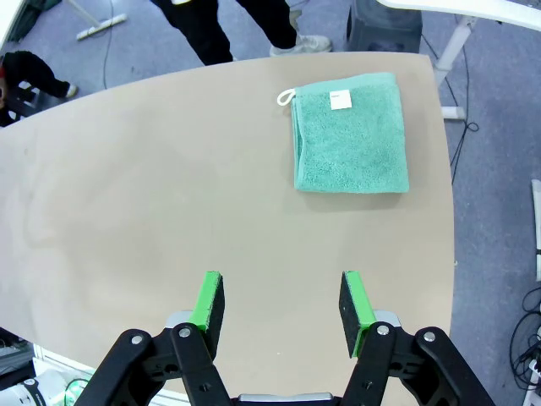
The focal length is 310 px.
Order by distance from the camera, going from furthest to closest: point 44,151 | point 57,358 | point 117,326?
point 57,358
point 44,151
point 117,326

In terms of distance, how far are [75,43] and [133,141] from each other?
2.164 metres

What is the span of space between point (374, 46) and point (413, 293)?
1.018 m

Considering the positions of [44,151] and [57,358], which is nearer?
[44,151]

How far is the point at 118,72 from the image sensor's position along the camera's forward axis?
65.55 inches

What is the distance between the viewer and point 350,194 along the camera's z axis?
17.67 inches

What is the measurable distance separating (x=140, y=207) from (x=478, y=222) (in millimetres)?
1375

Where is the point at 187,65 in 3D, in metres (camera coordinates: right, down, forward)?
(-0.475, -0.810, 1.555)

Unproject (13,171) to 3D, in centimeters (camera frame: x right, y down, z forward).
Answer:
(-70.4, -10.4, 61.9)

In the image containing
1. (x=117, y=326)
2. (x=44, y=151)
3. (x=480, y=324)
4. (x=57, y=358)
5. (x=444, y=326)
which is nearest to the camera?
(x=444, y=326)

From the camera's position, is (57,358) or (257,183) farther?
(57,358)

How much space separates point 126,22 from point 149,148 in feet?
6.176

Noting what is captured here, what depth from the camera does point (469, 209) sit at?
121.0cm

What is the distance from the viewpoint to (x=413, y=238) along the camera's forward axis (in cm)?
42.2

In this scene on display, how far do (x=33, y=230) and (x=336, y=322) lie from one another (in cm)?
69.6

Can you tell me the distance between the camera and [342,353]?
426mm

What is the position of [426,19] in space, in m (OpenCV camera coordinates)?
(0.861, -1.056, 1.312)

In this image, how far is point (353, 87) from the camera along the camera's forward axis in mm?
433

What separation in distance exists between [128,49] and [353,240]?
6.428ft

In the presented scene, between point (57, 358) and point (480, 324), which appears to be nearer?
point (57, 358)

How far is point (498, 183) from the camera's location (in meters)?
1.186

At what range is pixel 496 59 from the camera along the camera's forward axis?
1.217 m

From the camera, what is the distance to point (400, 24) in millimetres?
915
